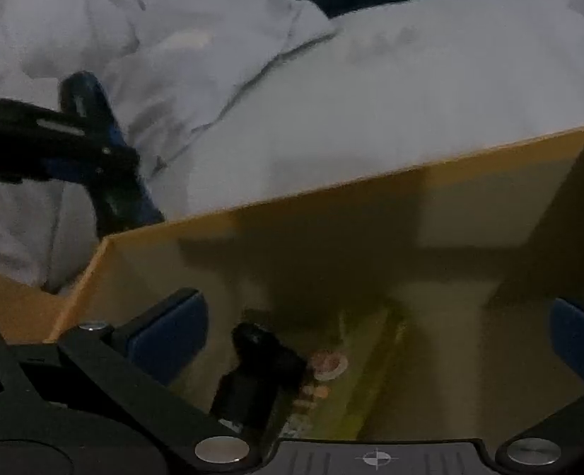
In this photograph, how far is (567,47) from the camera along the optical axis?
408mm

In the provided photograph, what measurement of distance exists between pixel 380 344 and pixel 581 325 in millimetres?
183

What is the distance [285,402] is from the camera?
28.2 cm

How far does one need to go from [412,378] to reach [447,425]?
0.120 feet

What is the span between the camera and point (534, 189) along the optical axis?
215mm

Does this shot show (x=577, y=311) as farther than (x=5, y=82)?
No

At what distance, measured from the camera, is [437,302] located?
288 millimetres

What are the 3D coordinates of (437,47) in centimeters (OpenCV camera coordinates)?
(14.7, -19.4, 50.9)

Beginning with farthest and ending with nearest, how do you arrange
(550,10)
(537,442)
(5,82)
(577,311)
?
(5,82) > (550,10) > (577,311) > (537,442)

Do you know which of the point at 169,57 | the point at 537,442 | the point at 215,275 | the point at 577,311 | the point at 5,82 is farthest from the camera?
the point at 169,57

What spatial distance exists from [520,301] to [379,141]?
217mm

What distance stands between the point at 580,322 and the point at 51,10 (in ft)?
2.781

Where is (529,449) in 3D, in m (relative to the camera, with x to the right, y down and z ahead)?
(0.028, 0.027, 0.057)

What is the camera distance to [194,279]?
1.057 ft

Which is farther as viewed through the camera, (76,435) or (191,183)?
(191,183)

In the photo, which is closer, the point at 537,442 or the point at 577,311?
the point at 537,442

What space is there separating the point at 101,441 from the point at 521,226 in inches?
8.63

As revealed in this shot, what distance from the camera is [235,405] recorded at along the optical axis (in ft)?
0.933

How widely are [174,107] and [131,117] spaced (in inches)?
2.25

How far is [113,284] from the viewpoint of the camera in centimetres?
31.9

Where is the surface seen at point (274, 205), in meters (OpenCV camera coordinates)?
(-0.009, -0.015, 0.262)

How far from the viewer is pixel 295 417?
259 mm

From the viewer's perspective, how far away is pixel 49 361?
8.5cm
